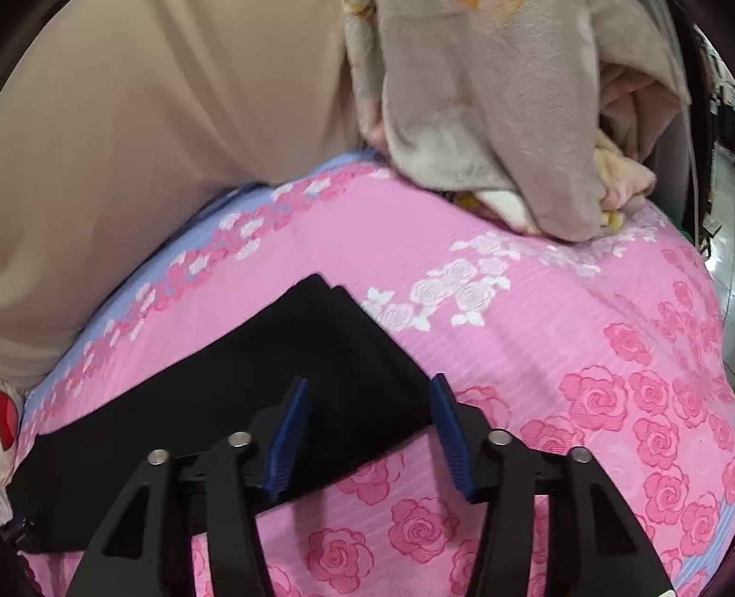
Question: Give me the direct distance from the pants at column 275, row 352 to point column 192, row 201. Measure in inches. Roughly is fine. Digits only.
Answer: 14

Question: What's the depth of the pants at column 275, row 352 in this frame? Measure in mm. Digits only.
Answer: 186

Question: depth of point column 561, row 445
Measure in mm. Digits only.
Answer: 100

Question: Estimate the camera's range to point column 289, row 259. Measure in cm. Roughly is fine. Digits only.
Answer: 28

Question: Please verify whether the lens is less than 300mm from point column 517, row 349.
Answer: Yes

